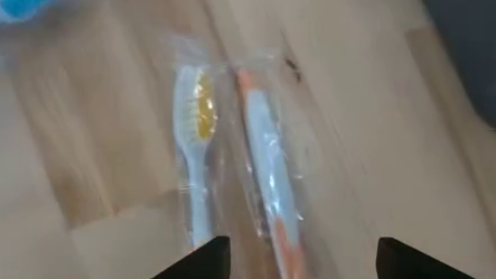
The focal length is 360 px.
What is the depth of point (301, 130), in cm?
14.6
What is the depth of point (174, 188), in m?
0.14
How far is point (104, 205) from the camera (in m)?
0.13
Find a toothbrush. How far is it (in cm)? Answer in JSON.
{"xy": [263, 136], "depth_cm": 14.2}
